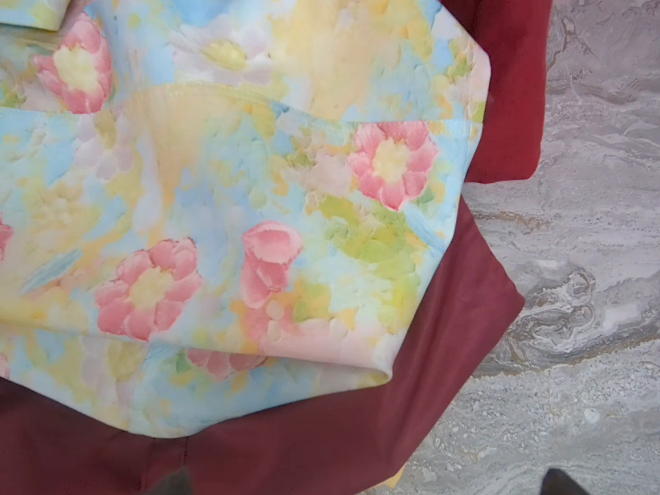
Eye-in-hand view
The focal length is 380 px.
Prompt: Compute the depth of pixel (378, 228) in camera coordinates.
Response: Roughly 20.0cm.

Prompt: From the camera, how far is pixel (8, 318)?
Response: Close to 19.8cm.

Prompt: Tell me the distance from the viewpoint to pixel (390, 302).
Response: 19.0cm or so.

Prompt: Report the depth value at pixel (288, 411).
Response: Maybe 19.9cm.

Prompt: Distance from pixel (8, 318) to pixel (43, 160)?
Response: About 7.9cm, straight-line.

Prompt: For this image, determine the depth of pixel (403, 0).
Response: 20.8cm from the camera.

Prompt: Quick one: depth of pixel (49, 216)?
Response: The camera is 21.2cm from pixel (49, 216).

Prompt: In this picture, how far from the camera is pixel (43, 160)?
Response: Looks like 22.3cm.

